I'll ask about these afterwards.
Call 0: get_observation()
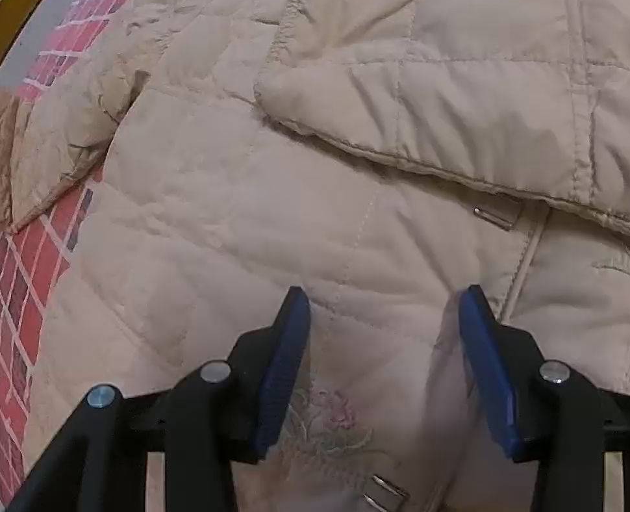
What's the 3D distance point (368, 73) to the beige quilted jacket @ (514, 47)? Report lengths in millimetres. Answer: About 63 mm
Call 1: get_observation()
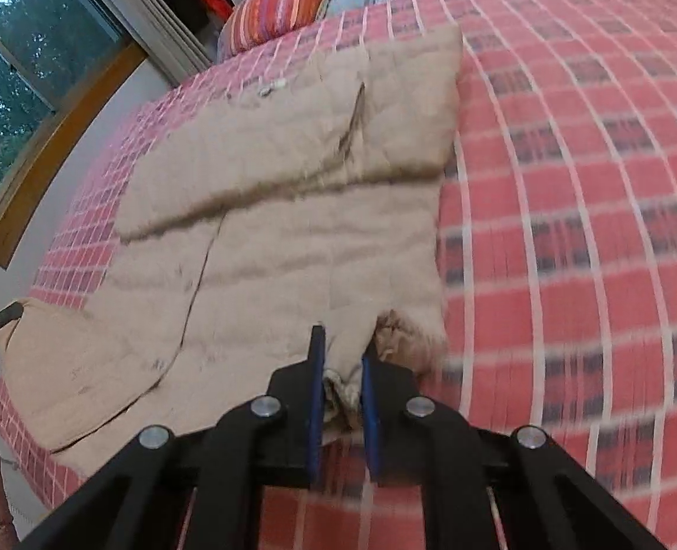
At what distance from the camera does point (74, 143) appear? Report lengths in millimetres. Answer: About 1335 mm
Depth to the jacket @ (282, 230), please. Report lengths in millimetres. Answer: About 344 mm
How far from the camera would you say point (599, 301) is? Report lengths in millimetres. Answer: About 201 mm
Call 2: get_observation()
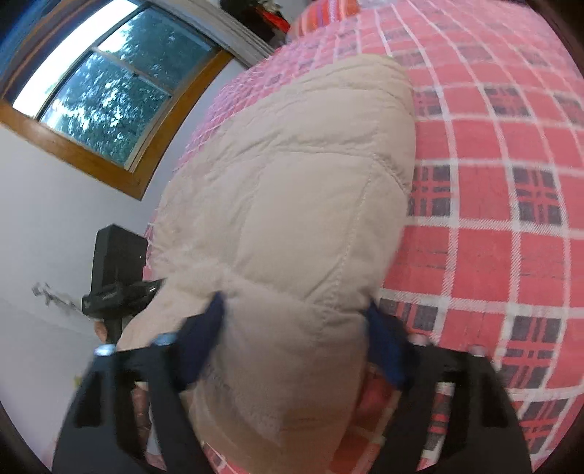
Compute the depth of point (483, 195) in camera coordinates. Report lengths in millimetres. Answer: About 111 mm
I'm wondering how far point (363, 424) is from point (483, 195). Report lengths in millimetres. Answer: About 177 mm
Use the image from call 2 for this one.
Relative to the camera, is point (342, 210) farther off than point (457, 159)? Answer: No
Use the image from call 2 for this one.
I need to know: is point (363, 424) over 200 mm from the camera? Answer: No
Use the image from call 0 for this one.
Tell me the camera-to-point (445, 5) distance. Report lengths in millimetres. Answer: About 144 mm
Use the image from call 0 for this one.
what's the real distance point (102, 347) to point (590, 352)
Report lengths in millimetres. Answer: About 228 mm
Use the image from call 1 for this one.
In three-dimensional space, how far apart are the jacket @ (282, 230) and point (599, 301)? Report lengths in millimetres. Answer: About 281 mm
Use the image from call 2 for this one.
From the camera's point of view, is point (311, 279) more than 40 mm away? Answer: Yes
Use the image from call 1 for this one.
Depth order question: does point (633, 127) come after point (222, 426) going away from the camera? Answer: Yes
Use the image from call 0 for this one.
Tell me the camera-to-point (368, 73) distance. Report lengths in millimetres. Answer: About 155 mm
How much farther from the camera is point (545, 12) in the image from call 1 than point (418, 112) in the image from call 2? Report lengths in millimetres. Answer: 187 mm
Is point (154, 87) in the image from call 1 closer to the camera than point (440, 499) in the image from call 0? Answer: No
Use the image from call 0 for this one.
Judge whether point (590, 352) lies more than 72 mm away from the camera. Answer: Yes
